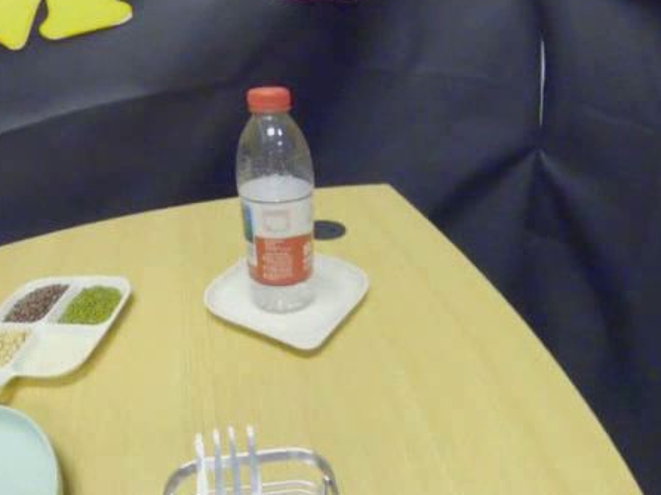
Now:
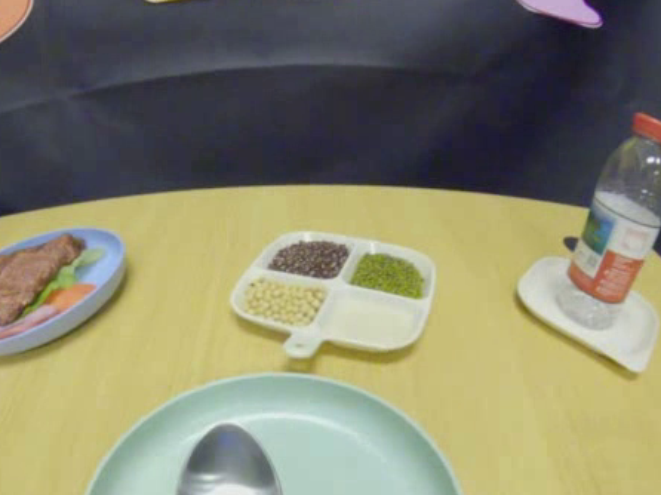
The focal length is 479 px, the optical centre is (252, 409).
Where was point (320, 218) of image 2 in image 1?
[74, 258]
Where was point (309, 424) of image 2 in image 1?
out of view
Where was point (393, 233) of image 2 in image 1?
[126, 260]
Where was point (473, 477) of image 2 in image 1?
[100, 474]
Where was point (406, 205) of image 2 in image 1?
[152, 228]
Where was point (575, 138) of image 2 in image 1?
[354, 118]
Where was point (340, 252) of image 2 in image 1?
[59, 293]
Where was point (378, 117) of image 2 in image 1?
[144, 146]
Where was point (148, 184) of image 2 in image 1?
out of view
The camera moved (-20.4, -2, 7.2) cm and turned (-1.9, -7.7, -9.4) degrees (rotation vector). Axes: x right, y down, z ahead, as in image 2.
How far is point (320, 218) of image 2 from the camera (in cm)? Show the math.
Same point in image 1: (74, 258)
Lens distortion: too large to triangulate
Depth ~ 52.2 cm
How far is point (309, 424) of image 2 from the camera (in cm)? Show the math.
Same point in image 1: out of view, so can't triangulate
Depth ~ 30.0 cm
